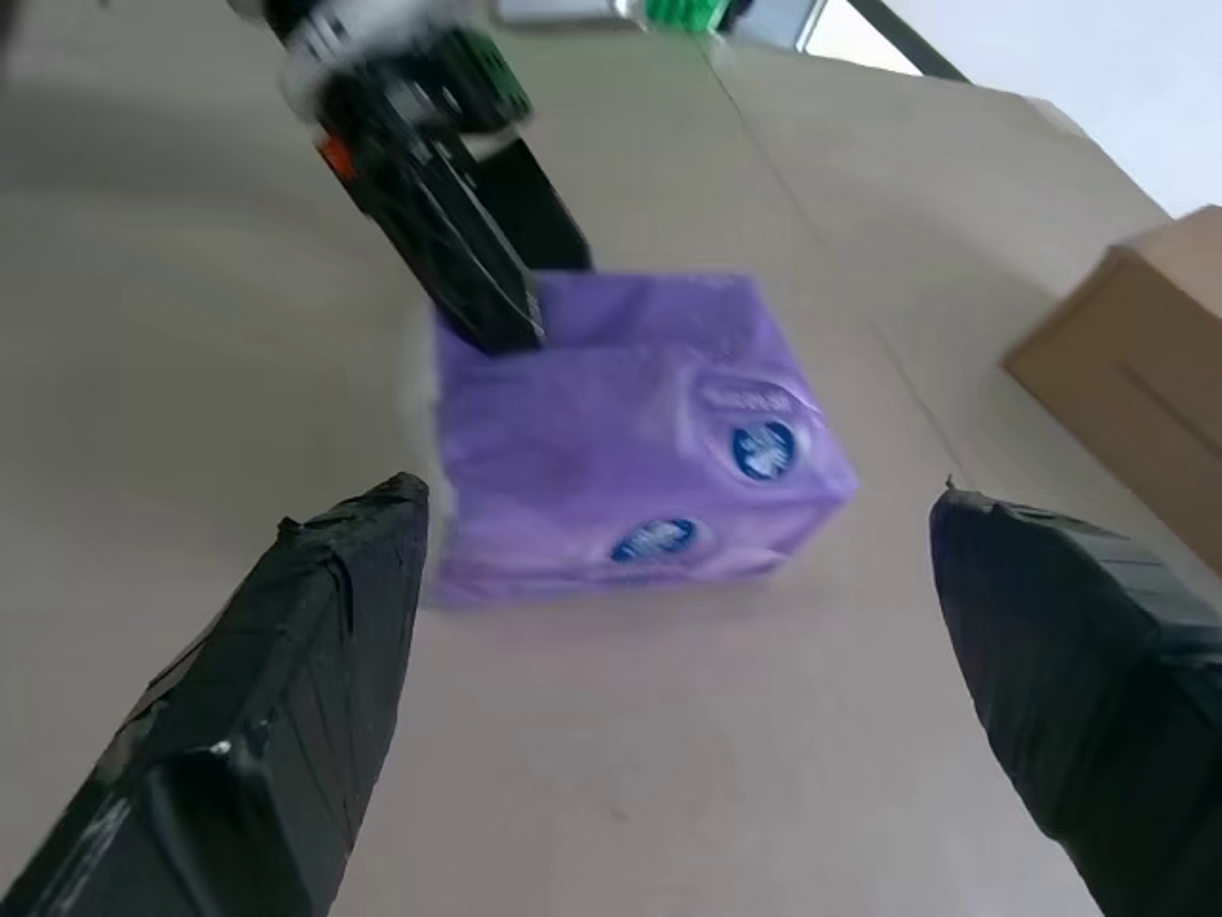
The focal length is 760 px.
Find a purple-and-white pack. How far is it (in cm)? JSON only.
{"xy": [655, 447], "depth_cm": 20.4}
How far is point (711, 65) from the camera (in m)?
0.512
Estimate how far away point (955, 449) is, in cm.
33.1
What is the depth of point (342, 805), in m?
0.071
